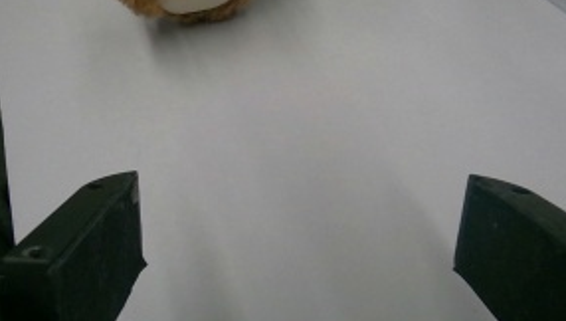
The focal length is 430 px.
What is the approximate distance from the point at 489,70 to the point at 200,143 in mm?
141

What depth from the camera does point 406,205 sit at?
6.56 inches

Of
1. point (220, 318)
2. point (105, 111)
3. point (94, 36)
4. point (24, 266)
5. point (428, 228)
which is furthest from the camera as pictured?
point (94, 36)

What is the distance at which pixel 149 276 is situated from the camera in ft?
0.475

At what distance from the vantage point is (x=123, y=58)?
206mm

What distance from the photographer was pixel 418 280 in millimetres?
149

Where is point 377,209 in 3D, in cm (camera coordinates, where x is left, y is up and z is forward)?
(-3.5, -1.8, 16.5)

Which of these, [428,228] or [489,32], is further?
[489,32]

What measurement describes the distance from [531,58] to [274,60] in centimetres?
12.5

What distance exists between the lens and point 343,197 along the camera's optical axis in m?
0.167

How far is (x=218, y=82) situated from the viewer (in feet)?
0.655

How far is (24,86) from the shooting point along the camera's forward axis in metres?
0.193

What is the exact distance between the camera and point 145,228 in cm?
15.5

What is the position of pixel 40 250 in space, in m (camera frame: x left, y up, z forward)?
(0.037, -0.014, 0.064)

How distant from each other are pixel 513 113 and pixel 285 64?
10.4 cm

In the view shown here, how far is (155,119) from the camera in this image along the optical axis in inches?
7.29

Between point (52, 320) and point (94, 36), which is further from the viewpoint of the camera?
point (94, 36)

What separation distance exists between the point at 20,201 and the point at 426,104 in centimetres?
17.4

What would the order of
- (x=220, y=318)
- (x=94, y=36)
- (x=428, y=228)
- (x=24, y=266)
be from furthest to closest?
1. (x=94, y=36)
2. (x=428, y=228)
3. (x=220, y=318)
4. (x=24, y=266)

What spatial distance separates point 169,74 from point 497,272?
16.1cm

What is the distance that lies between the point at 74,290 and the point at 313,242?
100mm

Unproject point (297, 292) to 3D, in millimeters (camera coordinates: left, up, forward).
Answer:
(-5, -44, 145)

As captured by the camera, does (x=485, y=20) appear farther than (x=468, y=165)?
Yes
